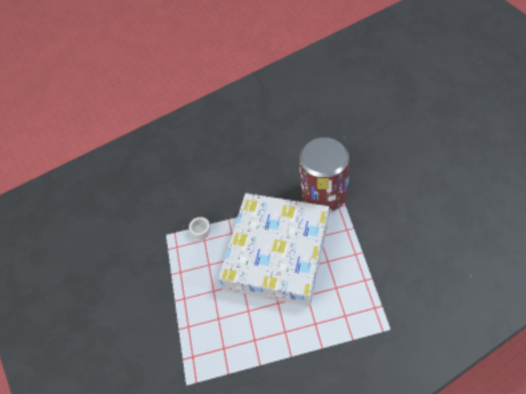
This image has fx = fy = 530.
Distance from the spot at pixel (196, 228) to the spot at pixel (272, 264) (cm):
15.7
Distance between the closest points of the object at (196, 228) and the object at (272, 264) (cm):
4.7
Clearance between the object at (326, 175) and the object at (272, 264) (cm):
0.9
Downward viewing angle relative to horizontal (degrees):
57
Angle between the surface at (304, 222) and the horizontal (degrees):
0
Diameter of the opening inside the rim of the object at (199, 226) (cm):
2.5
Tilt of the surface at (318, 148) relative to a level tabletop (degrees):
0
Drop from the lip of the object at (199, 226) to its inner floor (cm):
1.4
